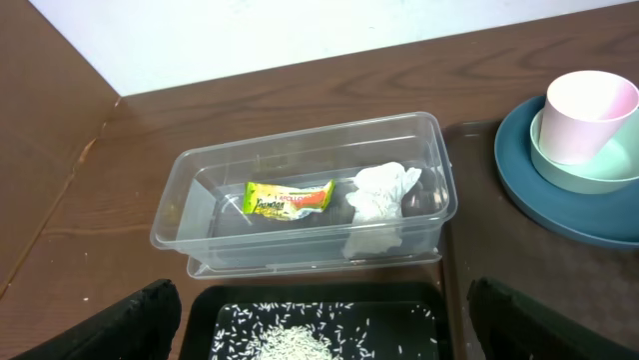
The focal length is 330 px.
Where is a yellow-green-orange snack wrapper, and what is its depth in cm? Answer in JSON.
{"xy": [283, 203], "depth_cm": 42.6}
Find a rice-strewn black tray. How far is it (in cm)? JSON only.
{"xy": [391, 306], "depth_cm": 34.4}
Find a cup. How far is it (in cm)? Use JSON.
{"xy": [593, 96], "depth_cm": 33.5}
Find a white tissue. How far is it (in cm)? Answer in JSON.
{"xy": [384, 181], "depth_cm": 39.5}
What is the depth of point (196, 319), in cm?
36.6
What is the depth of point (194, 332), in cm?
36.1
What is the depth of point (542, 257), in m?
0.335
